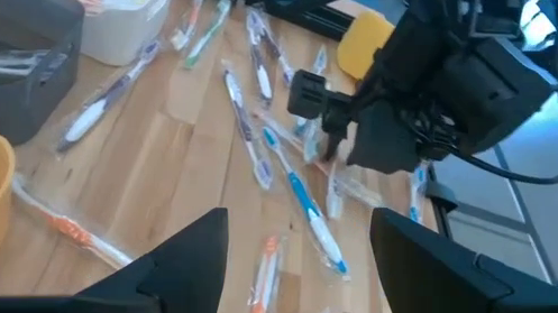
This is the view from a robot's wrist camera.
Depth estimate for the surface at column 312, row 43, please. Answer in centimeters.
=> 61.1 cm.
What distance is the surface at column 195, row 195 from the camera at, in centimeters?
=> 35.3 cm.
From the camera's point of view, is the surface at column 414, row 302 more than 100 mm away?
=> No.
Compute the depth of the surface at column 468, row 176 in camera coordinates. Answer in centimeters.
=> 207.5 cm.
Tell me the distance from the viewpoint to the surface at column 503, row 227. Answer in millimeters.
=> 1921 mm.
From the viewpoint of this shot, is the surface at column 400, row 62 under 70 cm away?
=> Yes.
